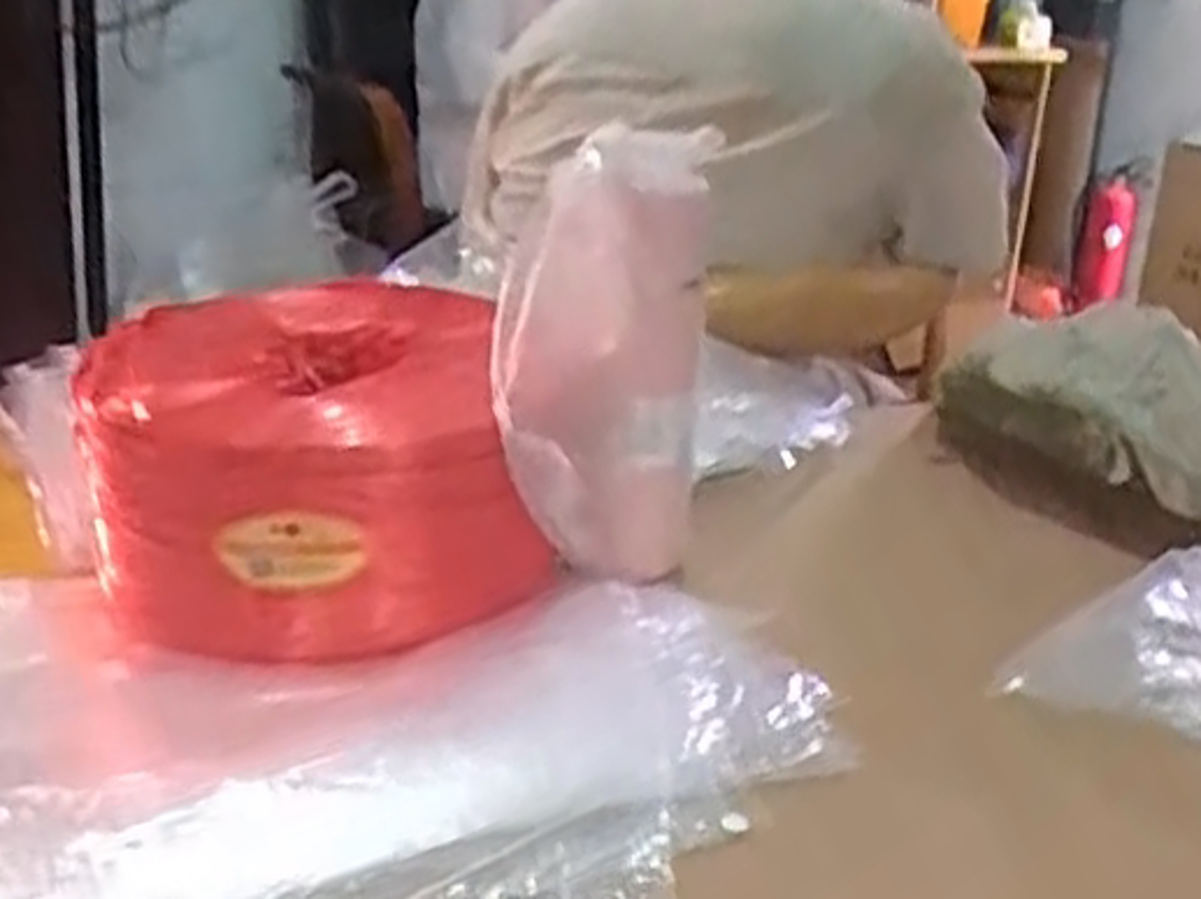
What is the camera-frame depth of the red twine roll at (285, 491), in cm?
79.6
